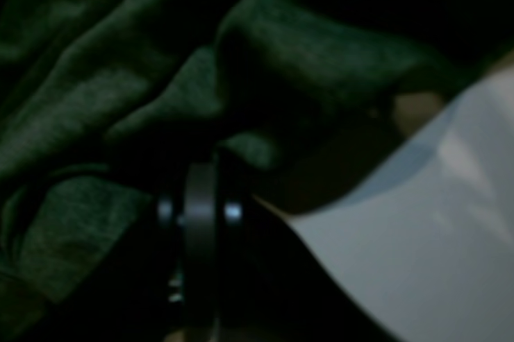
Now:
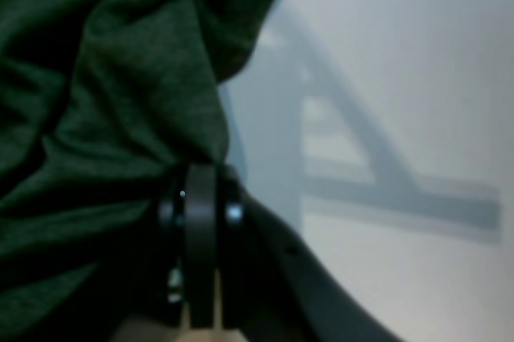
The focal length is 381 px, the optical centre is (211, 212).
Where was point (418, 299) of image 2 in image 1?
out of view
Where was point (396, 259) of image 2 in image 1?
out of view
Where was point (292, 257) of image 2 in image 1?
on the gripper
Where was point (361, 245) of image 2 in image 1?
out of view
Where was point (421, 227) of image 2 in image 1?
out of view
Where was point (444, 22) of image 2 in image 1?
out of view
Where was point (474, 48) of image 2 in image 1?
out of view
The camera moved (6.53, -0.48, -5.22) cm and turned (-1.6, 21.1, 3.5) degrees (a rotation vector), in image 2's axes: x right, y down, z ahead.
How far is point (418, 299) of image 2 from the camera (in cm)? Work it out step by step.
Match in image 1: out of view, so can't triangulate
Estimated depth ~ 11.9 cm
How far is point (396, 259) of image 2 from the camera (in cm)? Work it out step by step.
Match in image 1: out of view, so can't triangulate
Estimated depth ~ 11.8 cm
